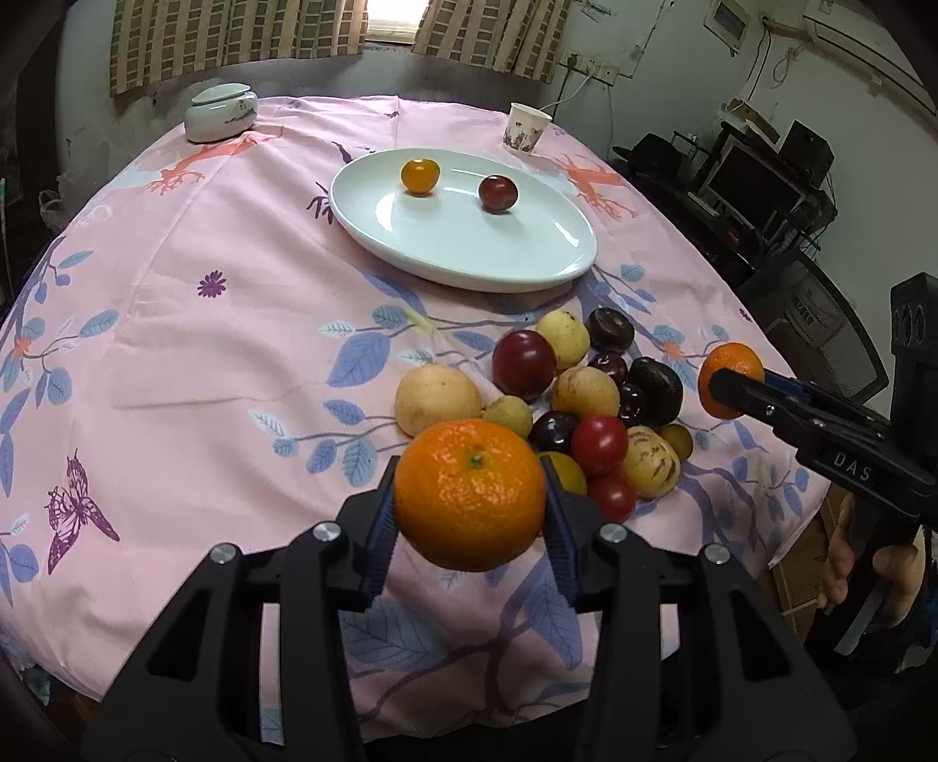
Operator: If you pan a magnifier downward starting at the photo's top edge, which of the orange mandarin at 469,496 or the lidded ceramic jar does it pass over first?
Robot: the lidded ceramic jar
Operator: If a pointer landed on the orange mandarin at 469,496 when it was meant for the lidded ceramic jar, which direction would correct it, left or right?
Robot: left
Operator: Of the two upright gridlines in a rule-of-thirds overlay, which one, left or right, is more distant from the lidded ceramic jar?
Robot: right
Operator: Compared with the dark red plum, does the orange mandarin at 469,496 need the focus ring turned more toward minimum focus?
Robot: yes
